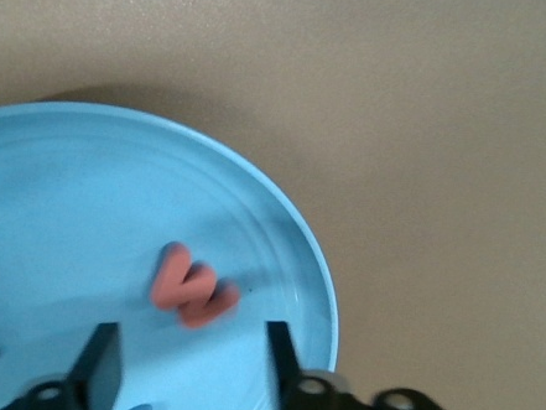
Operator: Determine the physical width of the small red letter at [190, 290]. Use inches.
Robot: 0.9 in.
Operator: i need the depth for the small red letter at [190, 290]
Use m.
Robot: 0.184 m.
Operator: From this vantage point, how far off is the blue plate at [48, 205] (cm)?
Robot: 17.0 cm.
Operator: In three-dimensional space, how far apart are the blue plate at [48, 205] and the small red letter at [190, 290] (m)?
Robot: 0.061 m.
